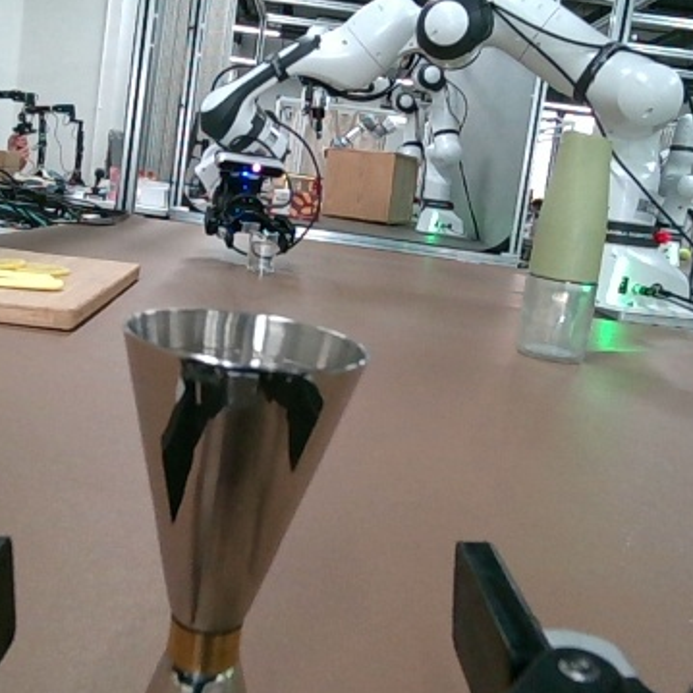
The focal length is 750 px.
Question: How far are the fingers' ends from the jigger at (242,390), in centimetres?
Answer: That's about 5.9 cm.

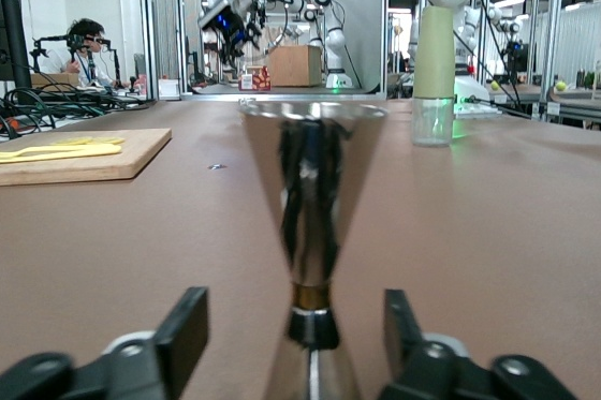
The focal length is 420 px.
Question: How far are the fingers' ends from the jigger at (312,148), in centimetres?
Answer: That's about 7.1 cm.

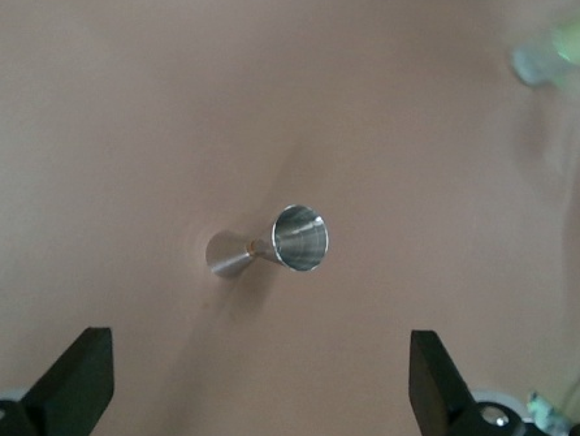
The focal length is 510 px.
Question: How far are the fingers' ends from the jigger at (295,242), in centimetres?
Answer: That's about 22.0 cm.

